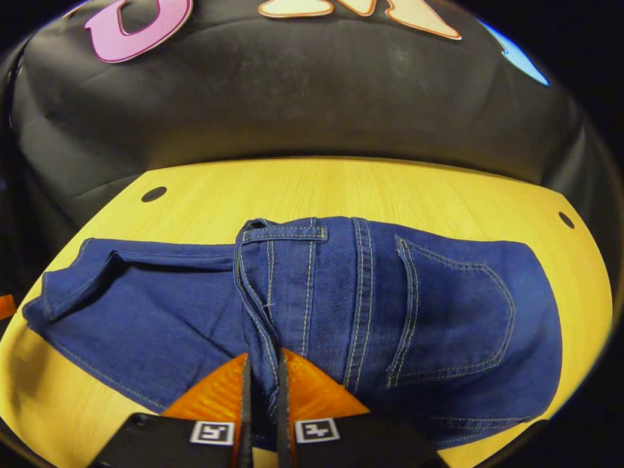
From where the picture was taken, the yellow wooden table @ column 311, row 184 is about 0.384 m away.
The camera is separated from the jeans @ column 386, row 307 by 0.154 m.
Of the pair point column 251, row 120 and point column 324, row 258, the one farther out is point column 251, row 120.
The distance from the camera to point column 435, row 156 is 0.415 m.
